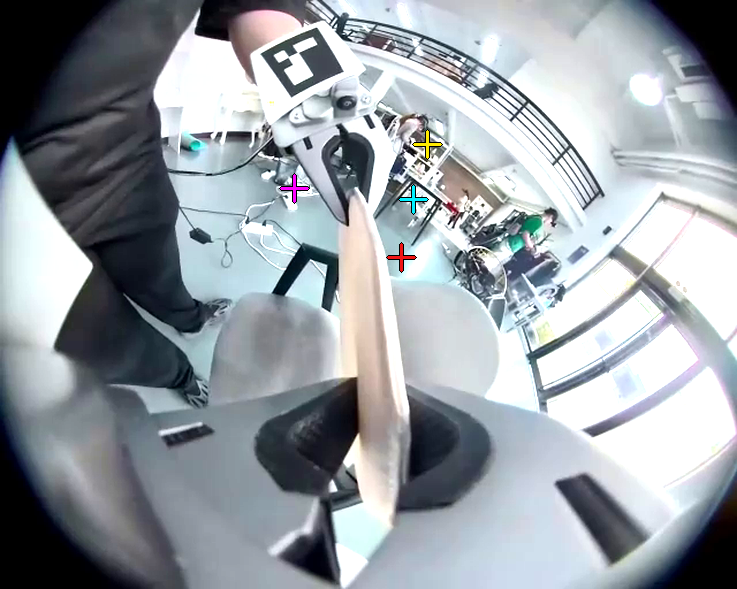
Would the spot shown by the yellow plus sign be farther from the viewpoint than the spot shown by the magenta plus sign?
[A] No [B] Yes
[B] Yes

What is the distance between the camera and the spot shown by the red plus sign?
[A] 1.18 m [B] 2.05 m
[B] 2.05 m

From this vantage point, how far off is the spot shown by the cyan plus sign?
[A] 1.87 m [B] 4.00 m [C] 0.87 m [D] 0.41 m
[B] 4.00 m

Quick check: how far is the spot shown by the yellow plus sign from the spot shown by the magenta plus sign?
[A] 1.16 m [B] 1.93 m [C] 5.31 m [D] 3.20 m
[D] 3.20 m

